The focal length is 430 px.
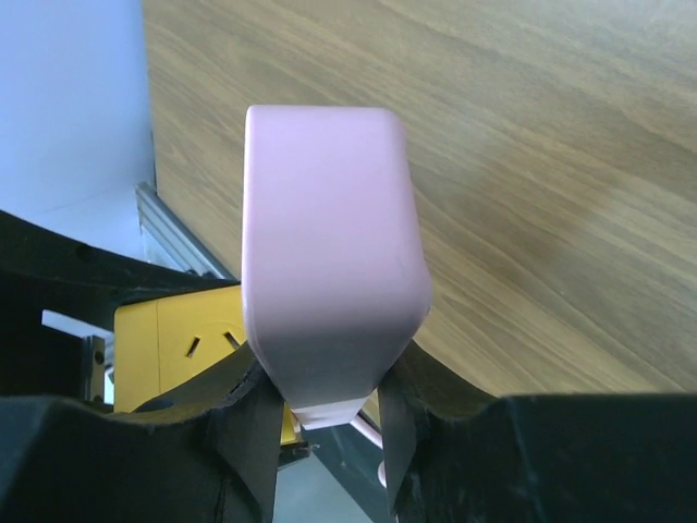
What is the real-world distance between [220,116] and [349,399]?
315mm

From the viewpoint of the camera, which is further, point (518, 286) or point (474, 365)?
point (474, 365)

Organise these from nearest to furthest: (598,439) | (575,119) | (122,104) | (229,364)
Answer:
1. (598,439)
2. (229,364)
3. (575,119)
4. (122,104)

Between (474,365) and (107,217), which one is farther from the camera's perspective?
(107,217)

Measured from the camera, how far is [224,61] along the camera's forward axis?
33.6 cm

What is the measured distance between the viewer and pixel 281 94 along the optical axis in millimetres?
307

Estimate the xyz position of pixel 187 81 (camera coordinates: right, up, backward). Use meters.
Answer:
(-0.144, 0.163, -0.379)

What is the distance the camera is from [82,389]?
185 millimetres

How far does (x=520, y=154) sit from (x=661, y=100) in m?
0.060

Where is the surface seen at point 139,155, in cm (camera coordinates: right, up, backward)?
(-29.9, 15.5, -60.6)

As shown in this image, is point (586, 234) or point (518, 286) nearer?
point (586, 234)

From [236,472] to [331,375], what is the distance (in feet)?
0.093

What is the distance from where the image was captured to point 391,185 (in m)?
0.073

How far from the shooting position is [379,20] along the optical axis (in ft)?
0.772

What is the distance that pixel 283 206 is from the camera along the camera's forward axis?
7.0 centimetres

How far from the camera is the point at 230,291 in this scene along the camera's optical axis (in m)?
0.168

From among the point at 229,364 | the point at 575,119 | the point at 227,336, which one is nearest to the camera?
the point at 229,364

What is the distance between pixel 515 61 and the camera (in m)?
0.198

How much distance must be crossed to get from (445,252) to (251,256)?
211 mm

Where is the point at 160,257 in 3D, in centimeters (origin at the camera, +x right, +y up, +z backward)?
(-25.5, 1.0, -57.5)

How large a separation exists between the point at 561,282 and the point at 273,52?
0.780 ft

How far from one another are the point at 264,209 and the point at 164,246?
0.532 m

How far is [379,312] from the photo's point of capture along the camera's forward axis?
0.221 feet
